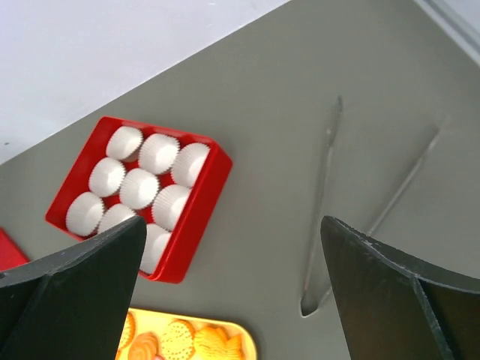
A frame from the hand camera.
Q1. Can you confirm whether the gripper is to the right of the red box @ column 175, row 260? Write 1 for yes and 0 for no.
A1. 1

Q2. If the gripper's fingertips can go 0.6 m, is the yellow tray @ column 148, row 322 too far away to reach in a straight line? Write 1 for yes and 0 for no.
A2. 0

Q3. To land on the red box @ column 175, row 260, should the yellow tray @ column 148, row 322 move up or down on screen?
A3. Up.

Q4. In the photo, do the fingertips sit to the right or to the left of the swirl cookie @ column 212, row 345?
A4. Right.

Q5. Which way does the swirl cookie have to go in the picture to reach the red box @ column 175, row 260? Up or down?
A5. Up.

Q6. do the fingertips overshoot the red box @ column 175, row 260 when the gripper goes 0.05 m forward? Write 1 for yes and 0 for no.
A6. 0

